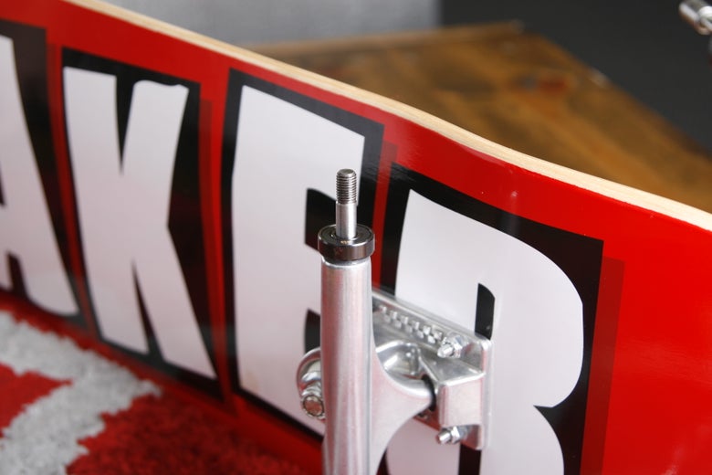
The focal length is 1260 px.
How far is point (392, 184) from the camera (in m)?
0.518
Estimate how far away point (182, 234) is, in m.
0.608
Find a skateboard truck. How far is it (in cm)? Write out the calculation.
Location: (384, 356)
Endpoints: (338, 173), (439, 441)
Size in the image = sqrt((439 - 338)^2 + (441 - 173)^2) = 286 px
Physical size ≈ 11.5 cm
Depth = focal length * physical size / size in the image = 1260 * 11.5 / 286 = 50.7 cm
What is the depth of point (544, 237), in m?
0.478
